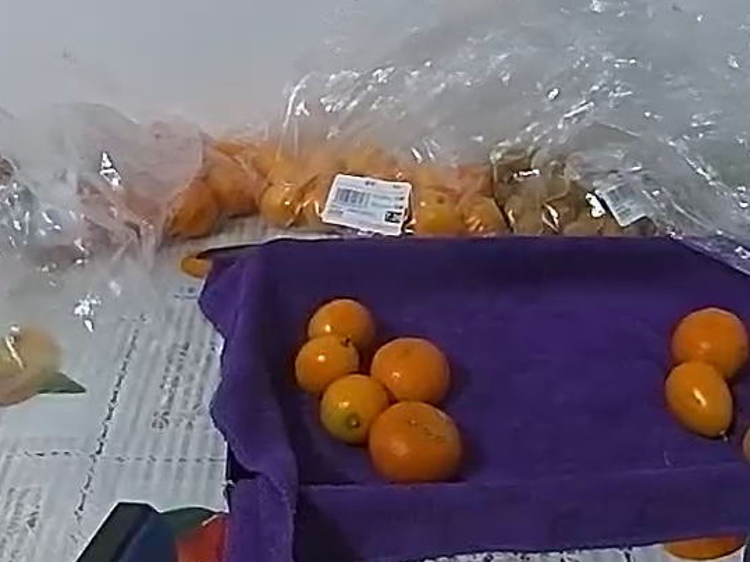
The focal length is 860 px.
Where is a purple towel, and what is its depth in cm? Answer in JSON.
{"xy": [547, 330], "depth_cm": 49.5}
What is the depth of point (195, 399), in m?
0.433
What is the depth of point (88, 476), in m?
0.378
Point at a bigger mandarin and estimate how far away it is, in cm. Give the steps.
Pixel: (416, 443)
Opposite edges: (368, 442), (461, 442)
Size in pixels = 461 - 368 = 93 px
Real size ~ 4.1 cm
Depth = focal length * real size / size in pixels = 860 * 4.1 / 93 = 37.9 cm
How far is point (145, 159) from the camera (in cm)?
52.7
